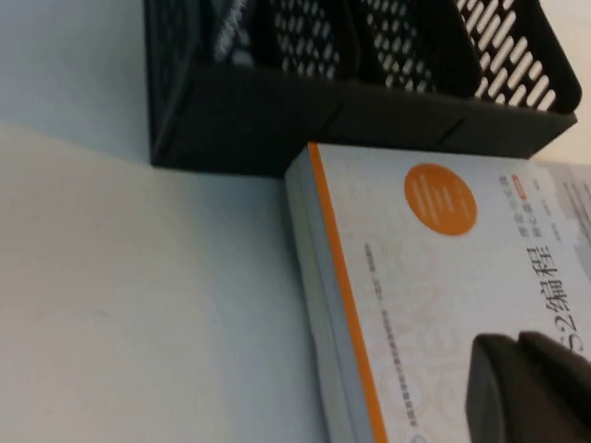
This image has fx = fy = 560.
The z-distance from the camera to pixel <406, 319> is 30 cm.
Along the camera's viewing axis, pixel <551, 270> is 36 cm out.
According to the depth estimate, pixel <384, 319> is 30 cm from the camera.
